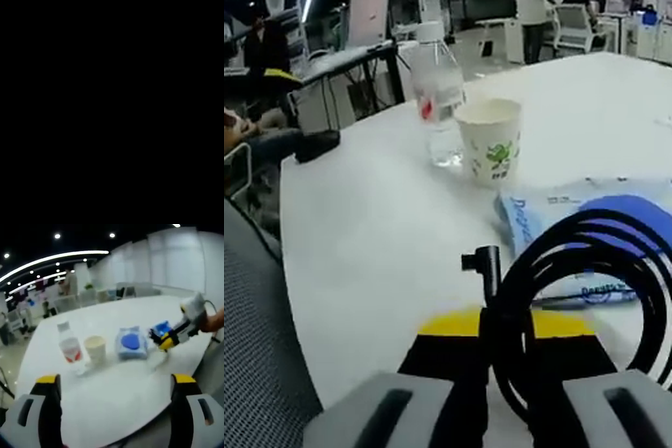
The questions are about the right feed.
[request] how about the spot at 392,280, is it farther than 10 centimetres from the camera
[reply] yes
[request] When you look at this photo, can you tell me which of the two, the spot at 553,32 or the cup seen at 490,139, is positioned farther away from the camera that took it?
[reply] the spot at 553,32
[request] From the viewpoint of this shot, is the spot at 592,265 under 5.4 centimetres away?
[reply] no
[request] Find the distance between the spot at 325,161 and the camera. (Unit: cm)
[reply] 44.7 centimetres
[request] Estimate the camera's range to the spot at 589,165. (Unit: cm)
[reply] 29.4 centimetres
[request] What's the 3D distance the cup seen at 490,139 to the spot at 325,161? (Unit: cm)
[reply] 32.7 centimetres
